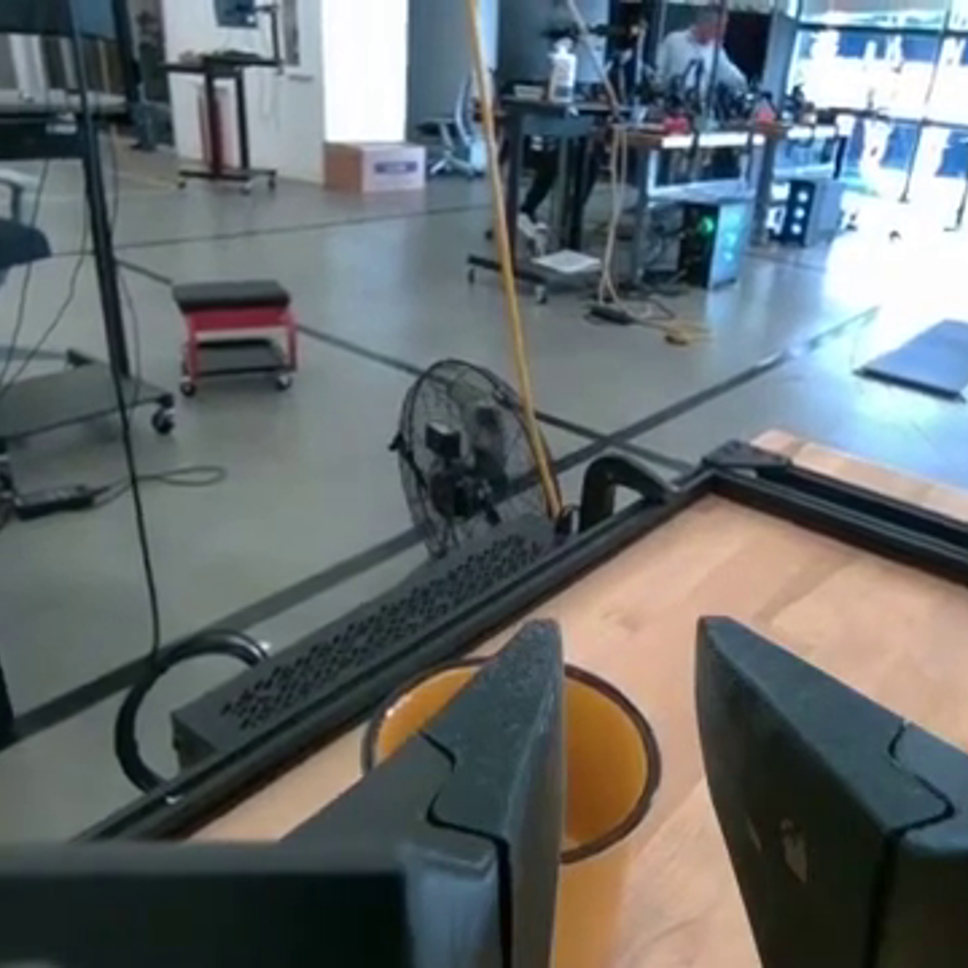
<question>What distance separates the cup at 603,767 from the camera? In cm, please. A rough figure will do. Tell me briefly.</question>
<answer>Around 37 cm.</answer>
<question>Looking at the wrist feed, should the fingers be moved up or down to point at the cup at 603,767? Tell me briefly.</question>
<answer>Down, toward the cup at 603,767.</answer>
